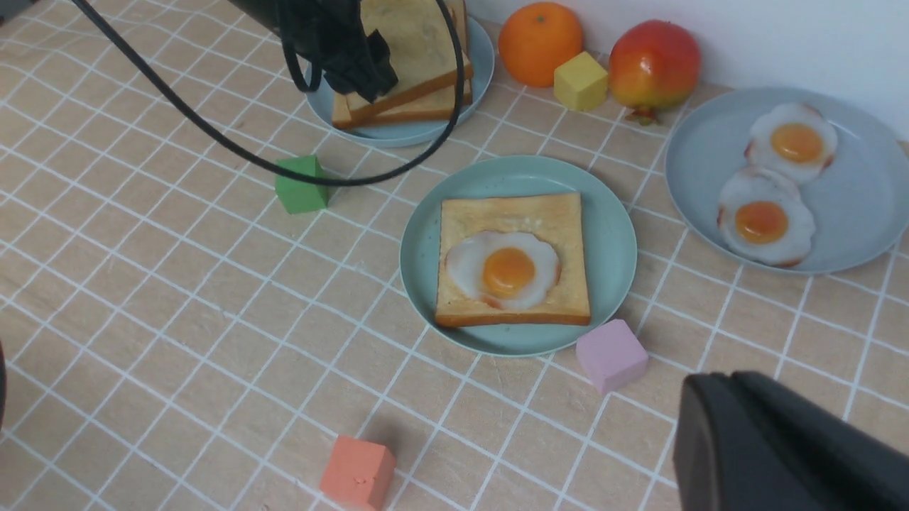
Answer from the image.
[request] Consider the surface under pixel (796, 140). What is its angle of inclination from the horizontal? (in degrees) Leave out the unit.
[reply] 6
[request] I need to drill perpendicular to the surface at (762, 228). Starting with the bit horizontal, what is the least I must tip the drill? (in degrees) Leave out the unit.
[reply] 79
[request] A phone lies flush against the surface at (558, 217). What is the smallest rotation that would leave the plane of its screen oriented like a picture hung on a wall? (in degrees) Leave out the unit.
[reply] 88
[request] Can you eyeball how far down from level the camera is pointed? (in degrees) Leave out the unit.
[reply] 57
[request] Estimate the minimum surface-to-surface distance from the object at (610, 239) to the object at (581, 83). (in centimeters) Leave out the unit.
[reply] 7.0
